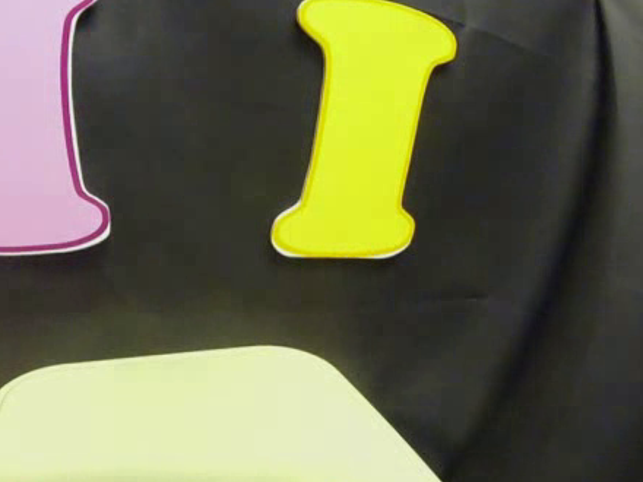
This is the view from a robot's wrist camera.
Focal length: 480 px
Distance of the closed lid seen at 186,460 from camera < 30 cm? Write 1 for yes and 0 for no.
1
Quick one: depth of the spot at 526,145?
approximately 51.9 cm
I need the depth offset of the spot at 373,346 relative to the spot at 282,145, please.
approximately 14.6 cm
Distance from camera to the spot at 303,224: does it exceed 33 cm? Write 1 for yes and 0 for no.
1
